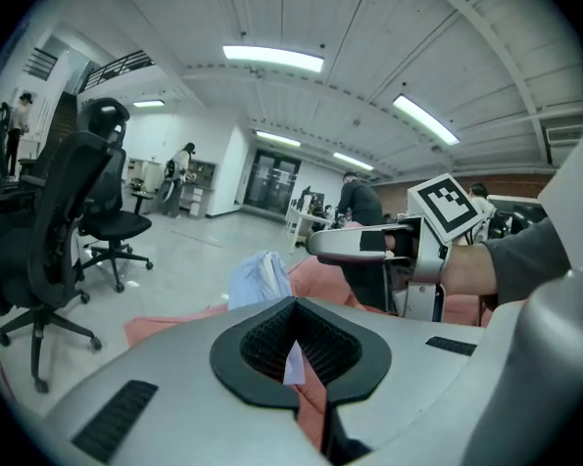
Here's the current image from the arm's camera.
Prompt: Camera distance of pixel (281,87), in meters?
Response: 2.01m

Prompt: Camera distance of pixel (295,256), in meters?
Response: 2.62m

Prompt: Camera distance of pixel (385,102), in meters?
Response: 1.63m

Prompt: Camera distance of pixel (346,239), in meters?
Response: 0.15m

